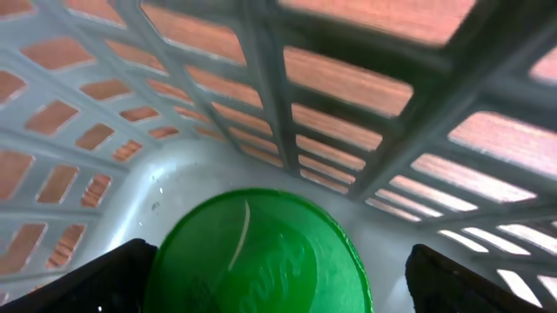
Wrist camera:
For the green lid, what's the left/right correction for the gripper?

Left by 0.2 in

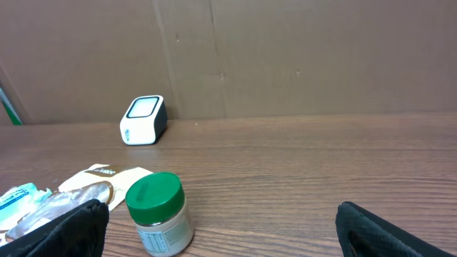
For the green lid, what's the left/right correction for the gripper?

Left by 3.2 in

